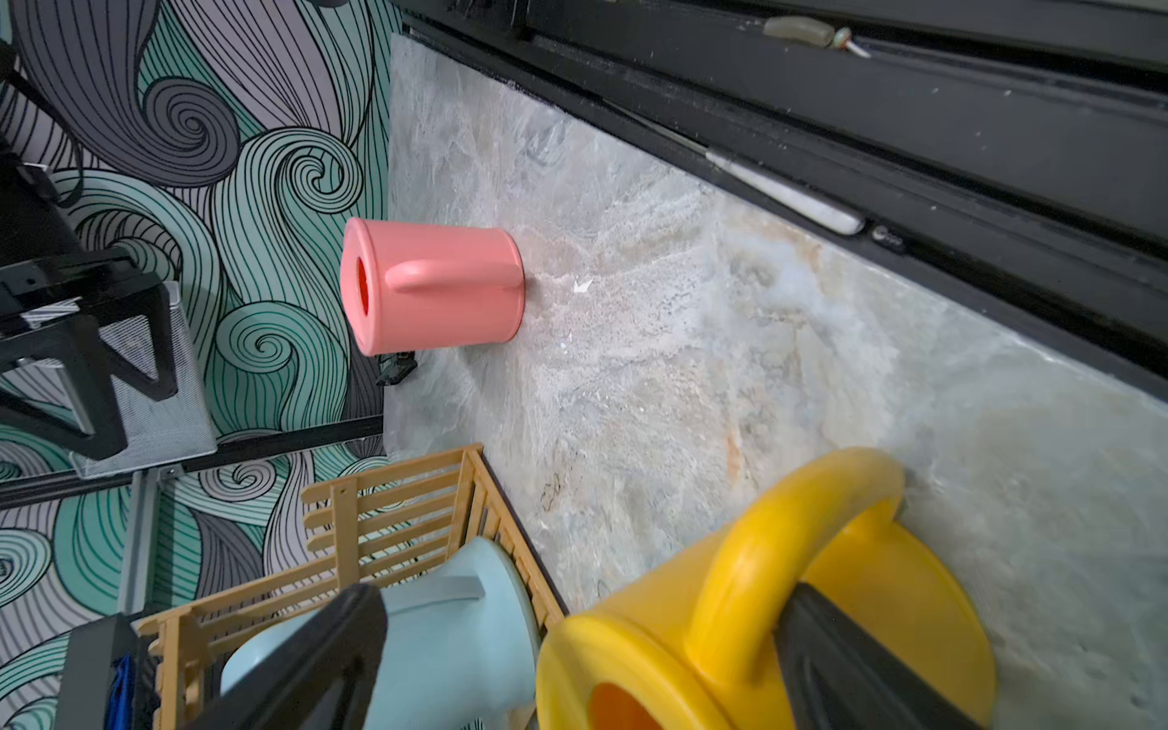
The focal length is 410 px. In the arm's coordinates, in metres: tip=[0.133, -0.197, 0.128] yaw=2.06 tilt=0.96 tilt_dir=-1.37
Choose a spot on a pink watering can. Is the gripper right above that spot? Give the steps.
Pink watering can: pixel (432, 282)
Where the gripper would land: (823, 457)
Offset right in the picture ~ -0.210 m
Offset up in the picture ~ 0.062 m
Picture right, in the arm's axes = (cos(yaw), sin(yaw)) = (cos(2.06), sin(2.06)) = (-0.470, 0.883)
Picture up, in the arm's axes = (-sin(yaw), cos(yaw)) = (-0.883, -0.470)
Move = offset right * picture right + offset up * picture up = -0.210 * (-0.470, 0.883) + 0.062 * (-0.883, -0.470) = (0.044, -0.215) m
Goal = tip + move = (0.133, -0.197) + (0.044, -0.215) = (0.177, -0.412) m
Length of the move = sqrt(0.044**2 + (-0.215)**2) = 0.219 m
Lined up (within 0.02 m)? 0.219 >= 0.02, so no
